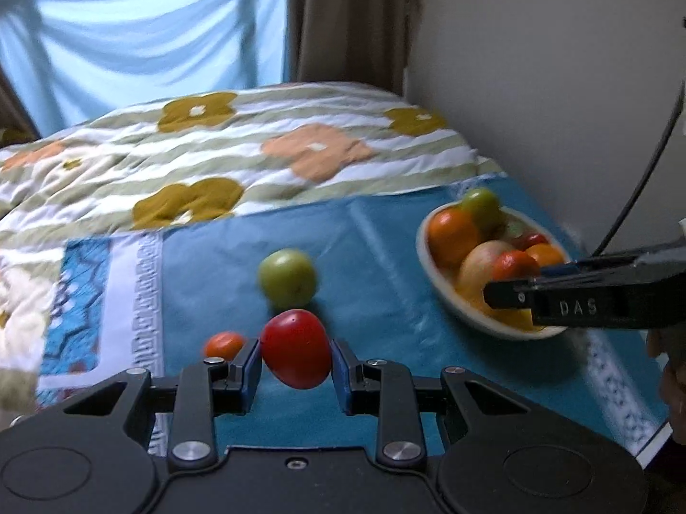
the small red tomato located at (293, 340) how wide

27 mm

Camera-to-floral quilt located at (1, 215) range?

735 mm

